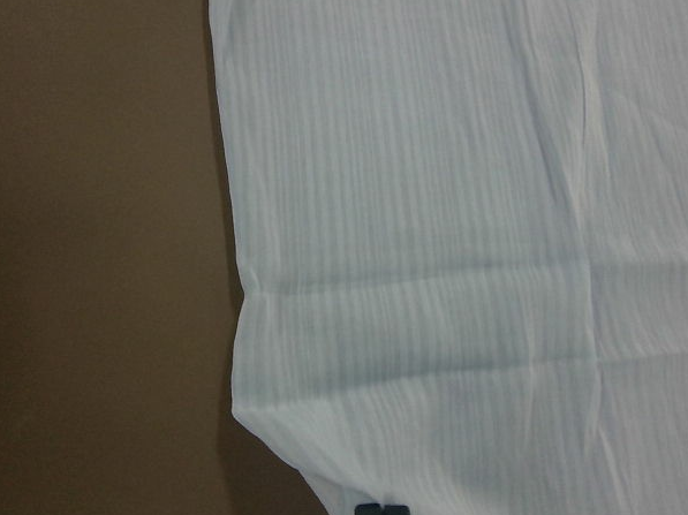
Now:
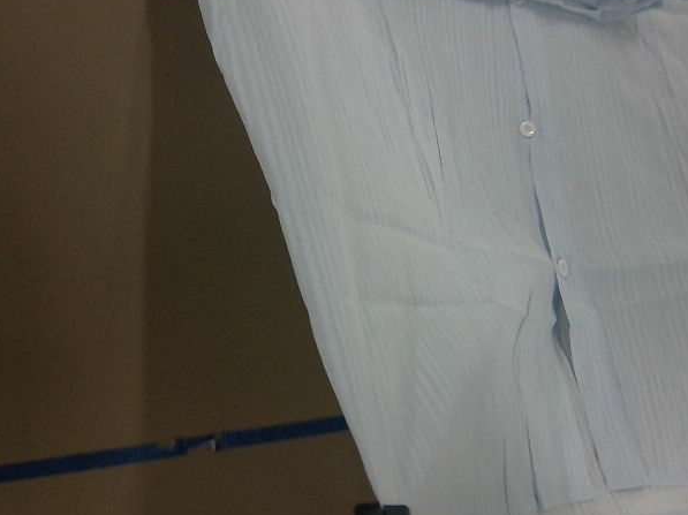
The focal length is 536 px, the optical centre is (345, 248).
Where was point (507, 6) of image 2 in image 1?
out of view
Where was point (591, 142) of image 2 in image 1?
out of view
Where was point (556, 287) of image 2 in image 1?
out of view
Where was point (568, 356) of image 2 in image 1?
out of view
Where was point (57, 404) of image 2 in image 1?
out of view
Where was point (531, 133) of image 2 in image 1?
out of view
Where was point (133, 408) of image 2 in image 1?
out of view
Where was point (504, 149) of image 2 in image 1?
out of view
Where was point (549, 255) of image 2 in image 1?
out of view
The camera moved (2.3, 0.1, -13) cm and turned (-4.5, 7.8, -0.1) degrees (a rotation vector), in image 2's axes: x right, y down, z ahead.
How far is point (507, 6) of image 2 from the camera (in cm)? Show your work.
In image 1: out of view, so can't triangulate
Depth ≈ 39.0 cm
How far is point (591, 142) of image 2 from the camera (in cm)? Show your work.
In image 1: out of view, so can't triangulate
Depth ≈ 38.5 cm
